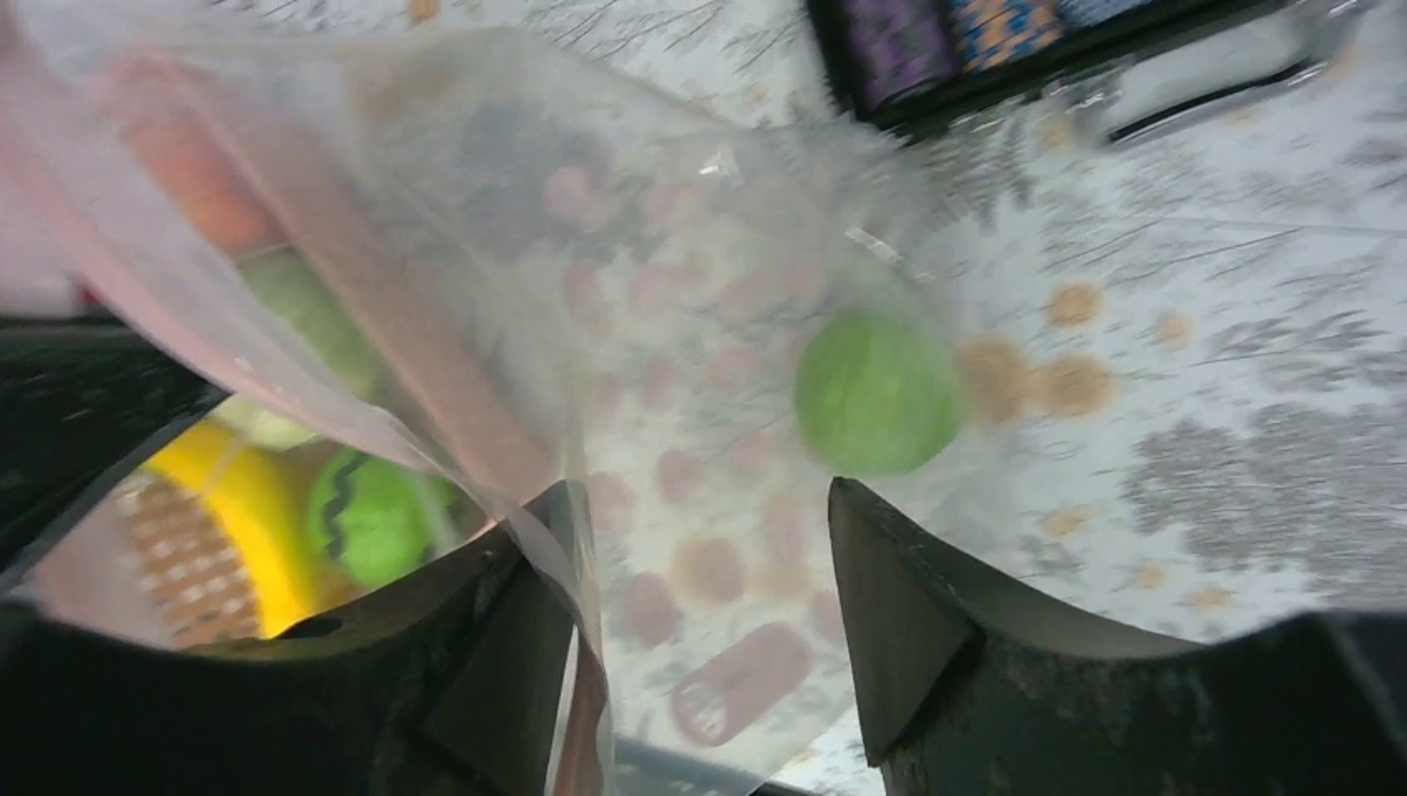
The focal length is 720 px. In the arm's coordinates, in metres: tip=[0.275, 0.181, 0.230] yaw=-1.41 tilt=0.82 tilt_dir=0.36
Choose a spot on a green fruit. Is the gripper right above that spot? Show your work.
Green fruit: pixel (886, 355)
Where the gripper would land: (800, 410)
Error right in the picture ≈ 0.042 m
Error up in the picture ≈ 0.028 m
Picture right, in the arm's axes = (cos(yaw), sin(yaw)) = (cos(-1.41), sin(-1.41)) = (0.160, -0.987)
Picture up, in the arm's axes = (-sin(yaw), cos(yaw)) = (0.987, 0.160)
Move = error right × picture right + error up × picture up = 0.042 × (0.160, -0.987) + 0.028 × (0.987, 0.160) = (0.034, -0.037) m
Goal = tip + move = (0.275, 0.181) + (0.034, -0.037) = (0.309, 0.144) m
Length of the move = √(0.034² + (-0.037)²) = 0.050 m
Lined up (within 0.02 m)? 0.050 ≥ 0.02, so no
